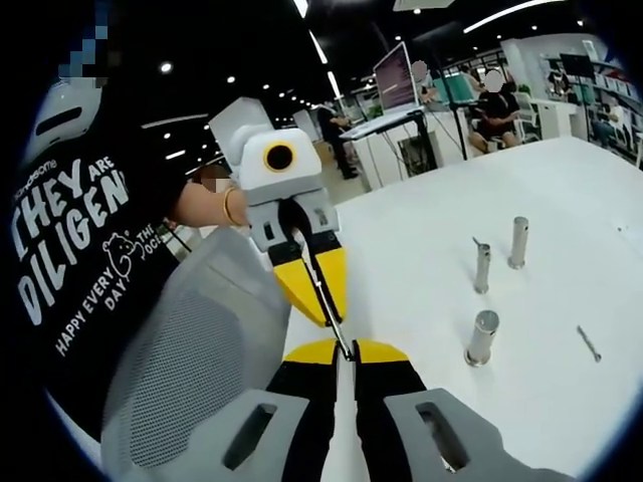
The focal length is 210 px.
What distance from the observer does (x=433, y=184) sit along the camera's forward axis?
0.465 meters

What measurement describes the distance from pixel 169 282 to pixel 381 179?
200.1cm

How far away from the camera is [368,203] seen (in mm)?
519

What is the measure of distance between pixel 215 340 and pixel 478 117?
261.1 centimetres

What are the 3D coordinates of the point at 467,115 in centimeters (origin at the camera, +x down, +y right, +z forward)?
(-143.8, 147.3, 169.0)

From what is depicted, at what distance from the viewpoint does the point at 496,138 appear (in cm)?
150.4

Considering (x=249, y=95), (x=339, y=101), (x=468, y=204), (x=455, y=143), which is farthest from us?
(x=339, y=101)

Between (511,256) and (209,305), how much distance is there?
414 millimetres

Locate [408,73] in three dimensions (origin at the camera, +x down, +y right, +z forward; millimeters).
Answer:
(-534, 229, 471)

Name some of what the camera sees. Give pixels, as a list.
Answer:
- mesh chair (192, 372)

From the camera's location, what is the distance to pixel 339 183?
3.669 metres

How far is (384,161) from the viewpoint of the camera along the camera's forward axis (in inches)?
72.96

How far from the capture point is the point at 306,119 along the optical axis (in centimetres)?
446.9

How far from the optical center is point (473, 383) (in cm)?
12.8

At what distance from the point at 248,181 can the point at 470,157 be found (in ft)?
7.406

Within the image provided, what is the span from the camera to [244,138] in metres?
0.177

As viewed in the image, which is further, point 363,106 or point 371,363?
point 363,106

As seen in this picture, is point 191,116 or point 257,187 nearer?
point 257,187
